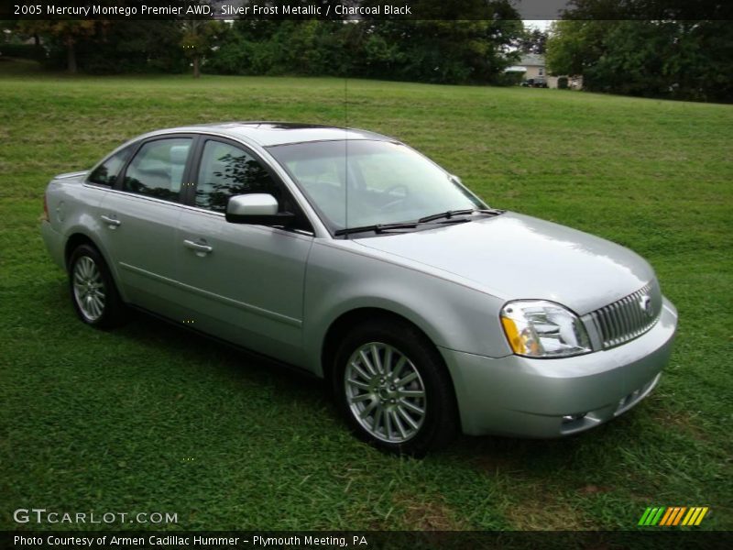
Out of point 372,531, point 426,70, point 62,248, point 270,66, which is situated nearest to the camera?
point 372,531

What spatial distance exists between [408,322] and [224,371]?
177 cm

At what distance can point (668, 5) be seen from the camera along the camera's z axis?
548 inches

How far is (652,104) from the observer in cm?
1966

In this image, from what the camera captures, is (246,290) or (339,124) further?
(339,124)

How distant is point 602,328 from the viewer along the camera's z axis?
3281mm

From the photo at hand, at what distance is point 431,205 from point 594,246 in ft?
3.30

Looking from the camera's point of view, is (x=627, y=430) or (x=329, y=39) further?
(x=329, y=39)

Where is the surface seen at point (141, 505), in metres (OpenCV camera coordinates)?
(-1.02, 1.04, 3.13)

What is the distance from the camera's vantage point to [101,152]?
12758 mm

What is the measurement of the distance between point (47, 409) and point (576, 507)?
2962 millimetres

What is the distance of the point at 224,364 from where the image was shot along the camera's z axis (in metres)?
4.80

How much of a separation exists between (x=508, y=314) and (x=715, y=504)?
1.31m

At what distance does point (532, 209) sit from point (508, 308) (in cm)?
750

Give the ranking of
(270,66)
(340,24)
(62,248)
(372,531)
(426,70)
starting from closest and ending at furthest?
(372,531), (62,248), (340,24), (270,66), (426,70)

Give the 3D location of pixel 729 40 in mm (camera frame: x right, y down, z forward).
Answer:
(7756, -4998, 14773)

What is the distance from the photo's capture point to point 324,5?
7.91 meters

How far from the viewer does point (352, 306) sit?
11.7 feet

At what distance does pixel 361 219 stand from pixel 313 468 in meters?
1.40

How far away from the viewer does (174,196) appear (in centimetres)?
466

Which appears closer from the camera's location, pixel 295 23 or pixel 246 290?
pixel 246 290

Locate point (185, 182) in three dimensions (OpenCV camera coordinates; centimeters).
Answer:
(-121, -61, 462)

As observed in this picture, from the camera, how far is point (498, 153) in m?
13.7
